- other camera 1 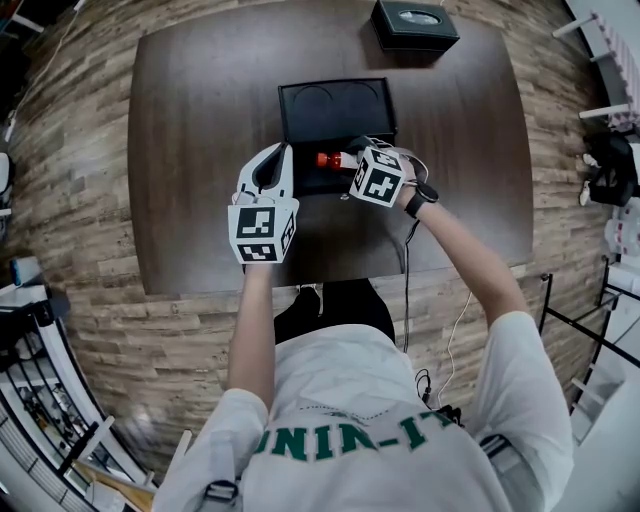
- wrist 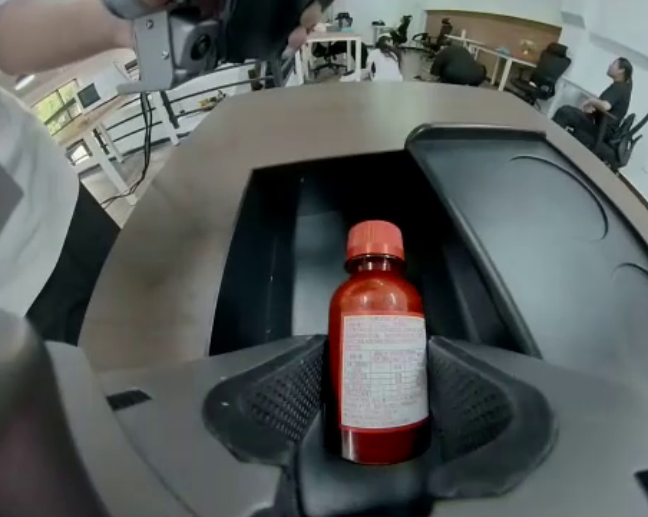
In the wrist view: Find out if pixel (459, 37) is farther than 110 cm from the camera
yes
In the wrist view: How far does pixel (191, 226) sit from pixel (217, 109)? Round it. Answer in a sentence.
Measured point to point, pixel (217, 109) and pixel (191, 226) are 39 cm apart.
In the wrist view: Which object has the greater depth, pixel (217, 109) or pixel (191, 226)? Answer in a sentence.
Ranking pixel (217, 109) and pixel (191, 226) by depth, the farther comes out as pixel (217, 109).
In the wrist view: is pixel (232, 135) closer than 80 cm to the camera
yes
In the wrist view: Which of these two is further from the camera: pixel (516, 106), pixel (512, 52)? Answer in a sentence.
Depth comparison of pixel (516, 106) and pixel (512, 52): the farther is pixel (512, 52).
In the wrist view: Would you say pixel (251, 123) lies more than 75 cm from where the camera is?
no
